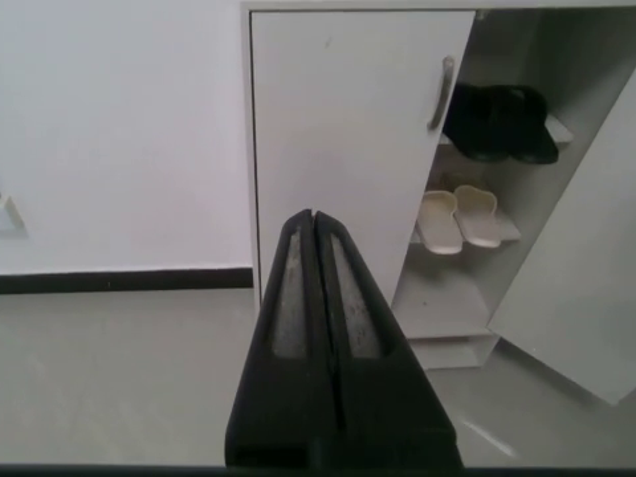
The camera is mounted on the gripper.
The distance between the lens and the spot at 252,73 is 541 mm.
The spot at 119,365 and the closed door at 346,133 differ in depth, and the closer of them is the closed door at 346,133.
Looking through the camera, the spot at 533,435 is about 1067 mm away.
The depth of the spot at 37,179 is 973 mm.
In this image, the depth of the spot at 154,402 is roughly 1025 mm.
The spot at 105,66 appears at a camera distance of 831 mm.
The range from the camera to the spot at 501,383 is 1153 mm.
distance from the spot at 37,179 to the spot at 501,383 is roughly 1257 mm
